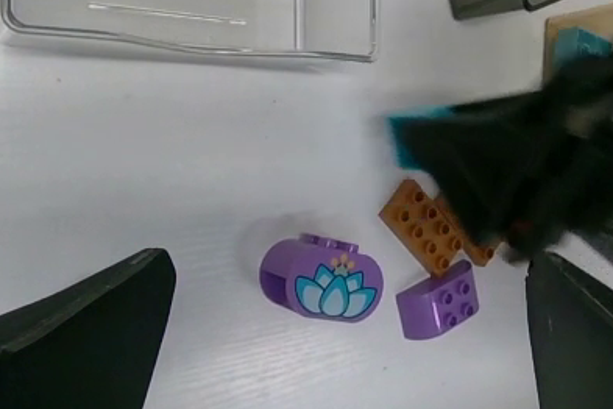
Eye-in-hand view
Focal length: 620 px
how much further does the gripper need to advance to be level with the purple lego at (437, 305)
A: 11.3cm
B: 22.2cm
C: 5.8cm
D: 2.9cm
A

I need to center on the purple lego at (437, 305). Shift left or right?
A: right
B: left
A

